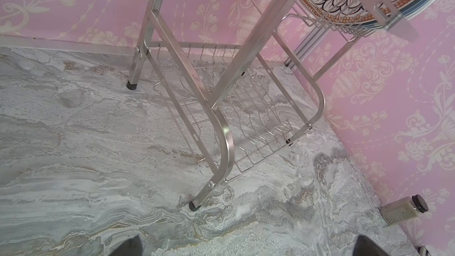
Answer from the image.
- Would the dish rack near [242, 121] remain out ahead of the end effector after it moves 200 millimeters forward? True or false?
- True.
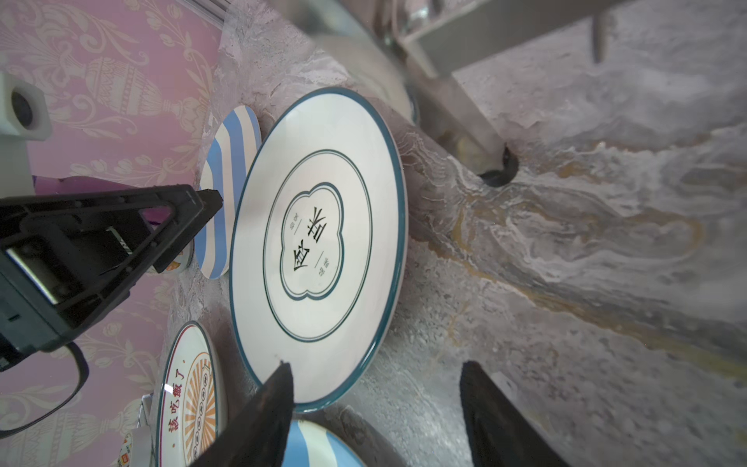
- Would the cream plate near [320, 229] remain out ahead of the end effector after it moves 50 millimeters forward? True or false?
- True.
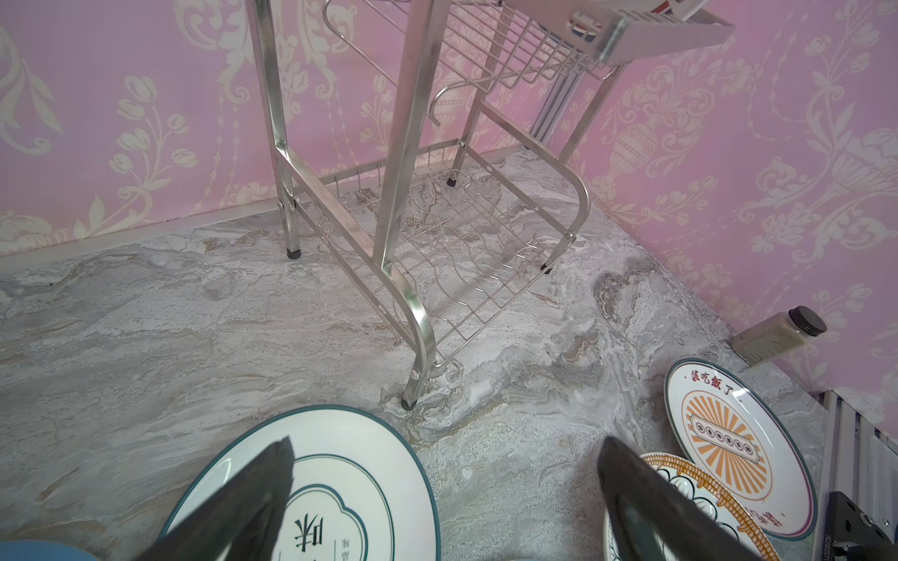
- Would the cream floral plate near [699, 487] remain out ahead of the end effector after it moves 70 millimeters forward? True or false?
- True.
